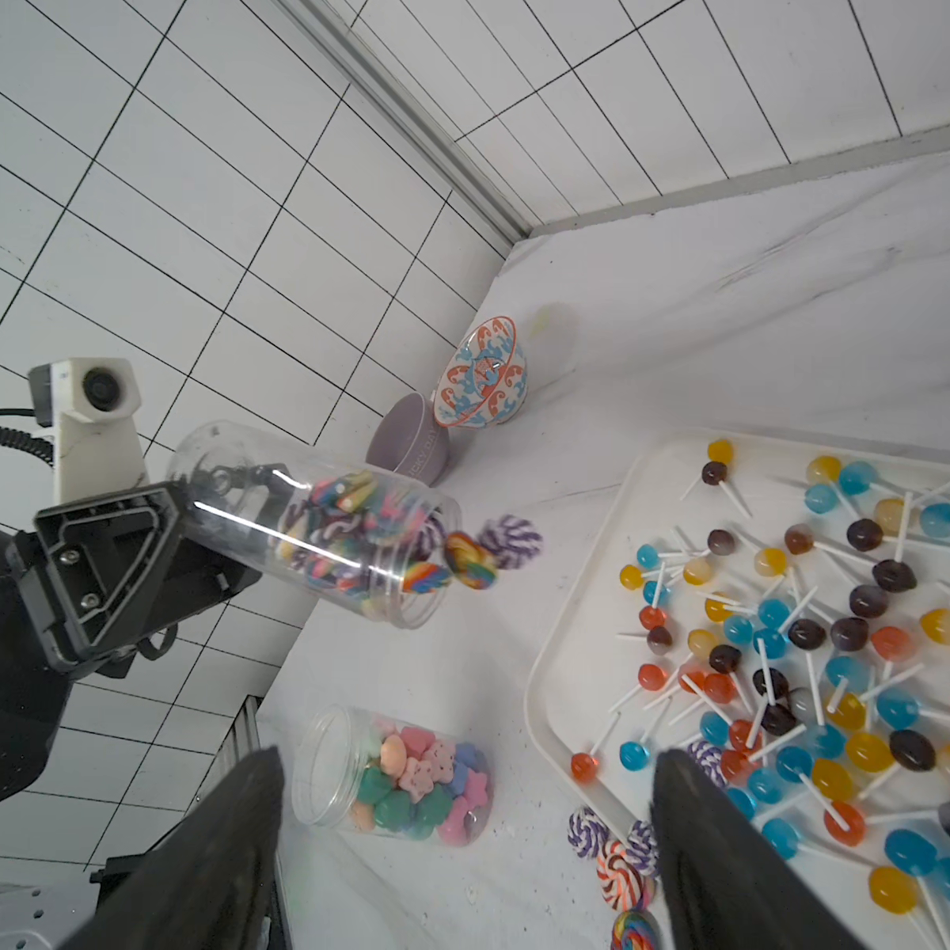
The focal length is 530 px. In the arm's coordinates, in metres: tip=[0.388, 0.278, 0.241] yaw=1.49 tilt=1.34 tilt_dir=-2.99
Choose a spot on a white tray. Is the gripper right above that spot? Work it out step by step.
White tray: at (556, 658)
Where the gripper would land: (870, 922)
Gap right in the picture ≈ -0.130 m
Gap up in the picture ≈ 0.147 m
Picture right, in the arm's axes = (cos(yaw), sin(yaw)) = (cos(1.49), sin(1.49)) = (0.081, 0.997)
Picture up, in the arm's axes = (-sin(yaw), cos(yaw)) = (-0.997, 0.081)
Move = gap right × picture right + gap up × picture up = -0.130 × (0.081, 0.997) + 0.147 × (-0.997, 0.081) = (-0.157, -0.118) m
Target = tip + move = (0.388, 0.278) + (-0.157, -0.118) = (0.231, 0.160) m
Length of the move = √((-0.157)² + (-0.118)²) = 0.196 m
Lined up (within 0.02 m)? 0.196 ≥ 0.02, so no
